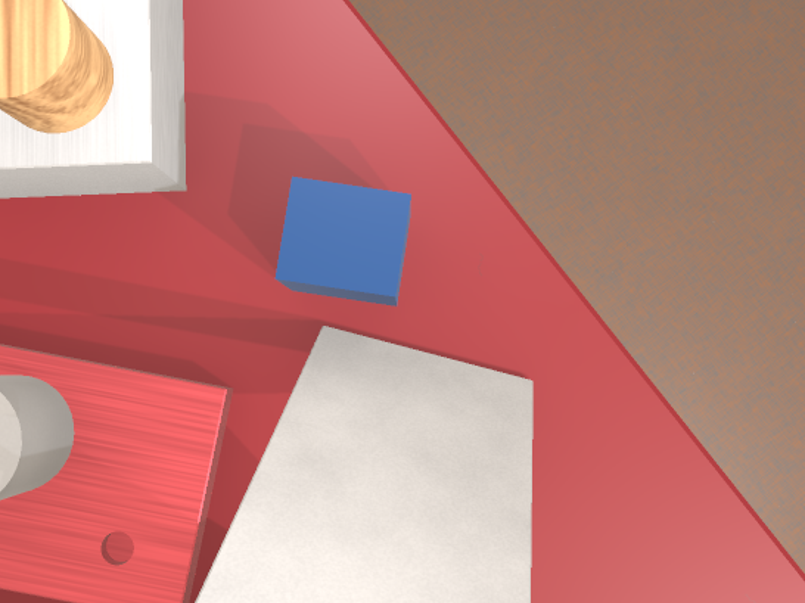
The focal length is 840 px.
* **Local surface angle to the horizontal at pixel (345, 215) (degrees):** 0 degrees
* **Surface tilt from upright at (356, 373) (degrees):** 33 degrees
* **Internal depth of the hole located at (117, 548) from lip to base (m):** 0.004 meters
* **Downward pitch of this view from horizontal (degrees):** 85 degrees
